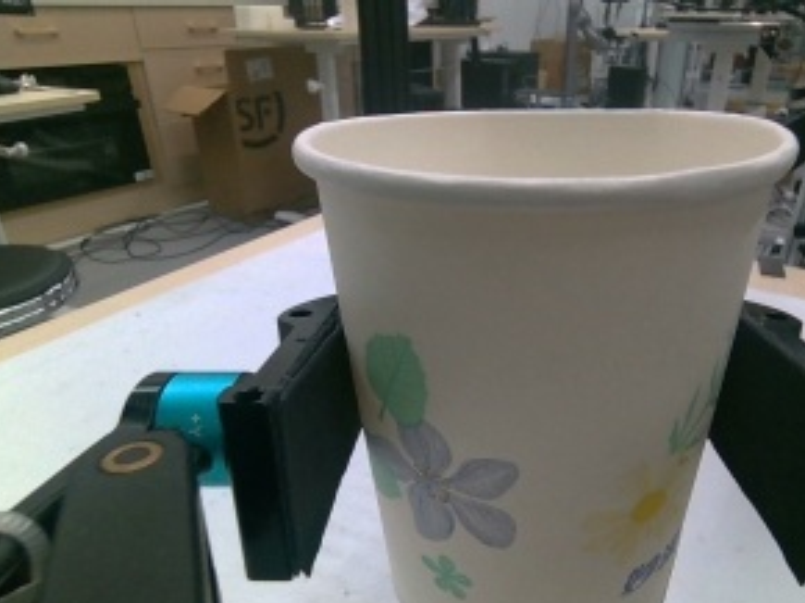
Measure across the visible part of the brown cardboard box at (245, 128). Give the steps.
True span ≈ 61.0 cm
Endpoints: (239, 52), (253, 212)
Apparent span = √((253 - 239)² + (212 - 52)²) = 161 px
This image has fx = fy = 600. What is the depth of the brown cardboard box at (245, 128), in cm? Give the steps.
Distance from the camera = focal length × true span / apparent span = 600 × 61.0 / 161 = 227.3 cm
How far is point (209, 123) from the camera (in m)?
2.387
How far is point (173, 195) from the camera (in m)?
2.690
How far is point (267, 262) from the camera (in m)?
0.497
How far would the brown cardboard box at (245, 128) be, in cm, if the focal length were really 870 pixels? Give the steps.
Distance from the camera = focal length × true span / apparent span = 870 × 61.0 / 161 = 329.6 cm
